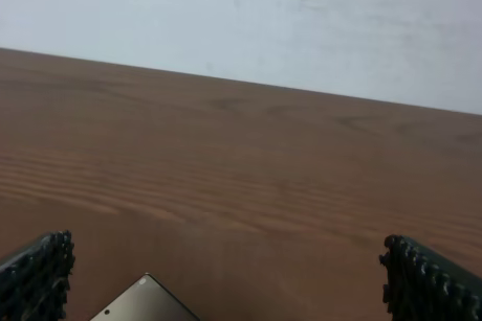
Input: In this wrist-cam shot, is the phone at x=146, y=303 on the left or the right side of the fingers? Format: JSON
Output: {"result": "left"}
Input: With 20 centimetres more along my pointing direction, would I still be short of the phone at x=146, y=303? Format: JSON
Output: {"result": false}
